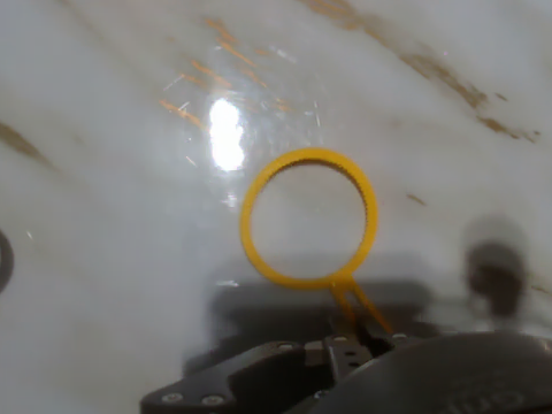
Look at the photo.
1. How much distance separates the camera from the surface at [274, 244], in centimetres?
Maybe 22.4cm.
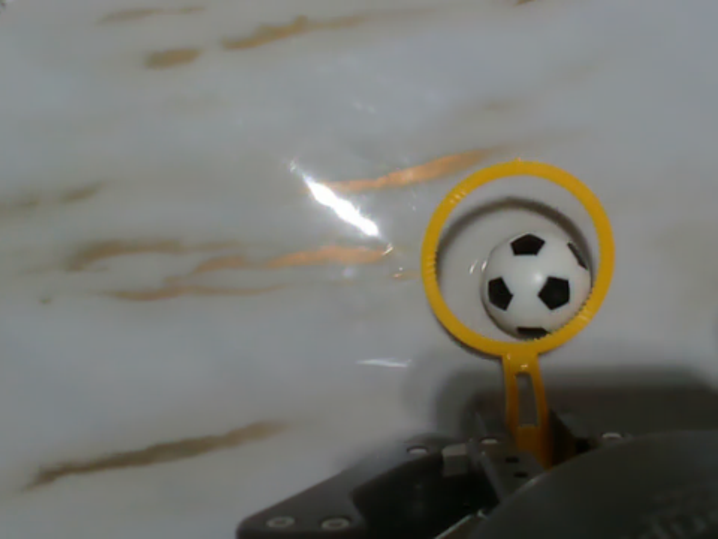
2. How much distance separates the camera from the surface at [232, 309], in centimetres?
Maybe 24.5cm.
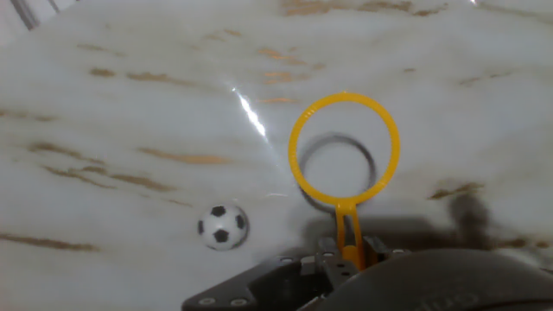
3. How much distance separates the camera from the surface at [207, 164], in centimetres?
Maybe 30.7cm.
